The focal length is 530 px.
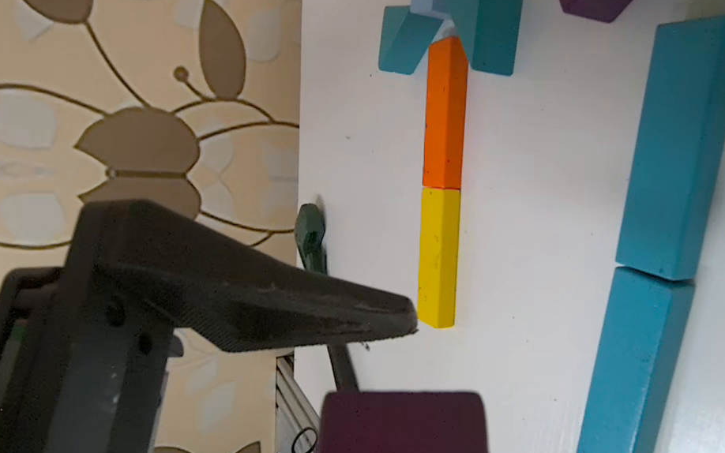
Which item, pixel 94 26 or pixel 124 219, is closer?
pixel 124 219

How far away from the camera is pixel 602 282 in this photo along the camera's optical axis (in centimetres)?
24.0

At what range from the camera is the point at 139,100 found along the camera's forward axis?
65.5cm

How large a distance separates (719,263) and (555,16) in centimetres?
13.9

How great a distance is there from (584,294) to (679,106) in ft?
0.295

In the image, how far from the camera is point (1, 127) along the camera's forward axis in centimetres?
60.7

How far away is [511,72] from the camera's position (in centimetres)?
29.5

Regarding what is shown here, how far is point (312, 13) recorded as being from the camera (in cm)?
57.8

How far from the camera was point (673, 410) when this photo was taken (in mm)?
207

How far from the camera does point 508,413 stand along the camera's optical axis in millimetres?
297

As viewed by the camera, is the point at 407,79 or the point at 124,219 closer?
the point at 124,219

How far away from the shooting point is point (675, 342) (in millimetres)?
203

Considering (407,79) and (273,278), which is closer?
(273,278)

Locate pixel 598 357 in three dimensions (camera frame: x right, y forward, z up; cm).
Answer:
(10.6, 22.7, -5.5)

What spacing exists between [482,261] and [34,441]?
0.252 m

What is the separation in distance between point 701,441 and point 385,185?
0.928 ft

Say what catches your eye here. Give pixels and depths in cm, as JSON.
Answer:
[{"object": "yellow bar", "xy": [439, 253], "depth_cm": 34.4}, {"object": "orange bar", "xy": [445, 113], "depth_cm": 33.7}]

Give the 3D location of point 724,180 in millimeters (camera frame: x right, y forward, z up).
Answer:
(135, 192, 15)
